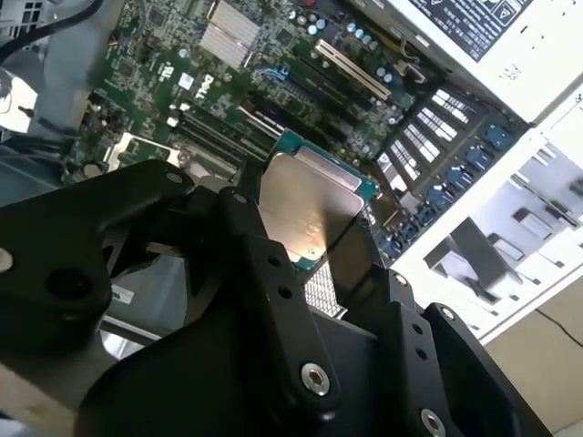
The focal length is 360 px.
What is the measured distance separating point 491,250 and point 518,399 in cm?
32.7

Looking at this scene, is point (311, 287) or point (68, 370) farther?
point (311, 287)

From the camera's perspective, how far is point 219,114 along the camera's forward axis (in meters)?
0.379

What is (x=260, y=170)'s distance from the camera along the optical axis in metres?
0.137

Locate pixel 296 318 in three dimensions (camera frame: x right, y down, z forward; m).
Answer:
(0.001, 0.020, 0.073)

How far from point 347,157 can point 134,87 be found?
0.775 ft

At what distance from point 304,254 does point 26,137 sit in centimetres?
41.2

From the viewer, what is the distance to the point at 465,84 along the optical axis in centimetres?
28.0

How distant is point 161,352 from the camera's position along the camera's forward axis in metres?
0.063

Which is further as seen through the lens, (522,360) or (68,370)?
(522,360)

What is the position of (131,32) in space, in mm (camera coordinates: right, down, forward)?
(-151, -176, 339)

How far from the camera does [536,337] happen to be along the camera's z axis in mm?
1824

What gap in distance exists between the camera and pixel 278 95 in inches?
14.50

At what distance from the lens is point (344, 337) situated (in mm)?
85

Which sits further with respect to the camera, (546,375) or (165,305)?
(546,375)

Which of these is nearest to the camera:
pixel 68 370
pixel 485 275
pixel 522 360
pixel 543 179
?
pixel 68 370

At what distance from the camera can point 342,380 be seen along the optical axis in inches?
2.89

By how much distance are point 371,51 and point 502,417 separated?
0.333 m

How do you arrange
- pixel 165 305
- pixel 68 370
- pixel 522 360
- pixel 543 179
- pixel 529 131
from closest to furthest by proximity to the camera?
pixel 68 370
pixel 529 131
pixel 165 305
pixel 543 179
pixel 522 360

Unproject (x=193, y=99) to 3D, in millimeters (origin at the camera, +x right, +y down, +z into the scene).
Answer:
(-100, -122, 371)

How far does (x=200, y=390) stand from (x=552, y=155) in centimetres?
47.1

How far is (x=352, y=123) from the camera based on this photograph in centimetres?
38.5

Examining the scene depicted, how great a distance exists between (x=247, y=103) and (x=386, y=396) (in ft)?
0.902
